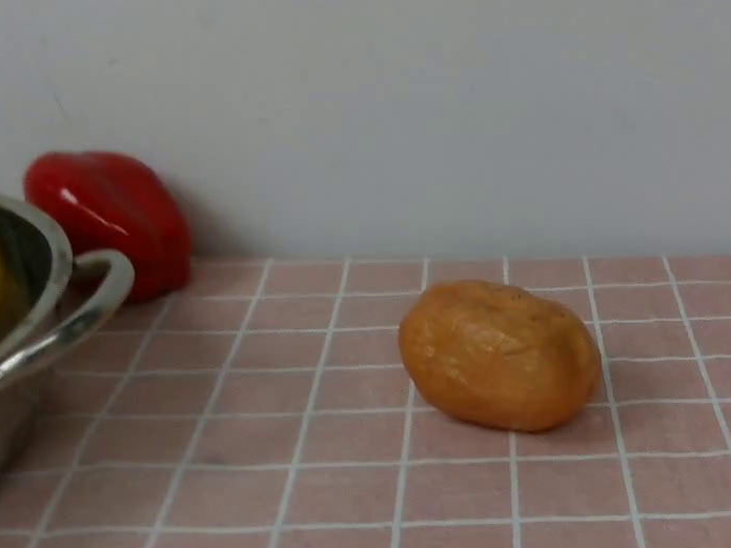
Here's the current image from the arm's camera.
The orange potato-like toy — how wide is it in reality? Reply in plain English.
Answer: 6.3 centimetres
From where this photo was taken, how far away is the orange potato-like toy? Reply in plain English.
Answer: Looks like 40.6 centimetres.
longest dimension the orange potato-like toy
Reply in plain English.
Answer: Somewhere around 9.3 centimetres.
